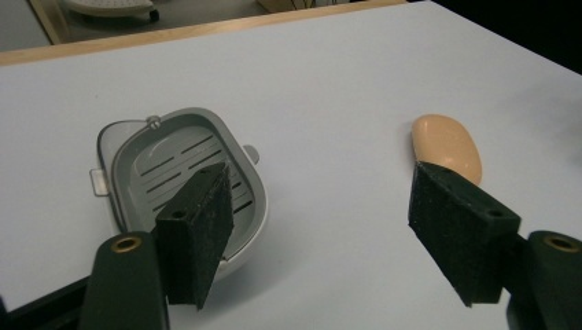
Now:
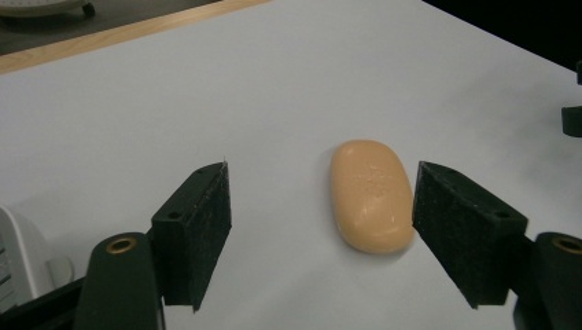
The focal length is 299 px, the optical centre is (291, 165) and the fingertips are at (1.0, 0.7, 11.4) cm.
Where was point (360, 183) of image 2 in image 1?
[439, 141]
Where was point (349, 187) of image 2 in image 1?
[430, 144]
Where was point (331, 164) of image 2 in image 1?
[411, 131]
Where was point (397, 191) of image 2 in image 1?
[468, 149]
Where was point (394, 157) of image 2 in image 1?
[463, 128]
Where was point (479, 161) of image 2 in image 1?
[532, 147]
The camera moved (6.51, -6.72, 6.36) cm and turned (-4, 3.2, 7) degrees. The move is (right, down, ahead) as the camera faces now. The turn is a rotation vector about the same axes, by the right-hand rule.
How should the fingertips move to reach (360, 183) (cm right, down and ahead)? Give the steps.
In image 1: (439, 141)
Lens distortion: small
Without the rotation = (439, 141) rotated by (4, -3.2, -7) degrees = (415, 104)
Shift in y = 104 - 183 = -79 px
Pixels from centre = 104 - 165 = -61 px
Depth = (focal length * move down - pixels from centre * move ahead) / shift = (299 * (-6.72) - (-61) * 6.36) / (-79) = (-2009.28 - (-387.96)) / (-79) = -1621.32 / (-79) = 20.5 cm
Right of the camera = (x - centre x) * depth / focal length = (360 - 291) * 20.5 / 299 = 4.7 cm
Down from the camera = (y - centre y) * depth / focal length = (183 - 165) * 20.5 / 299 = 1.2 cm
From the fingertips = (right, down, depth) - fingertips = (4.7, 1.2, 20.5) - (1.0, 0.7, 11.4) = (3.7, 0.5, 9.1) cm
Would closing now pinch that exact spot? no
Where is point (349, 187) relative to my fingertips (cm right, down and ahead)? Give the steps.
In image 1: (430, 144)
Lens distortion: small
Without the rotation = (430, 144) rotated by (4, -3.2, -7) degrees = (407, 108)
Shift in y = 108 - 187 = -79 px
Pixels from centre = 108 - 165 = -57 px
Depth = (focal length * move down - pixels from centre * move ahead) / shift = (299 * (-6.72) - (-57) * 6.36) / (-79) = (-2009.28 - (-362.52)) / (-79) = -1646.76 / (-79) = 20.8 cm
Right of the camera = (x - centre x) * depth / focal length = (349 - 291) * 20.8 / 299 = 4.0 cm
Down from the camera = (y - centre y) * depth / focal length = (187 - 165) * 20.8 / 299 = 1.5 cm
From the fingertips = (right, down, depth) - fingertips = (4.0, 1.5, 20.8) - (1.0, 0.7, 11.4) = (3.0, 0.8, 9.4) cm
Would closing now pinch that exact spot? no
